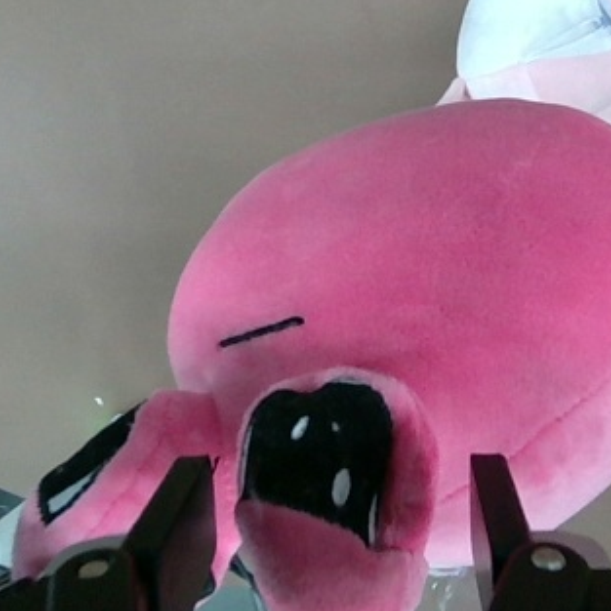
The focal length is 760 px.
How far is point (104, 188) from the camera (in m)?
0.876
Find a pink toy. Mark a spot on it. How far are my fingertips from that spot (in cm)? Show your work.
Where the fingertips would meet: at (339, 489), depth ≈ 16.4 cm
Pink toy: at (448, 284), depth ≈ 18.6 cm
Ahead = object depth − fingertip depth = 18.6 − 16.4 = 2.2 cm
Right of the fingertips ≈ 2.5 cm
Down from the fingertips ≈ -4.3 cm
Distance = √(ahead² + right² + down²) = √(2.2² + 2.5² + (-4.3)²) = 5.4 cm
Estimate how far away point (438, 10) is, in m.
0.594
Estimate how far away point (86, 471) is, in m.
0.164
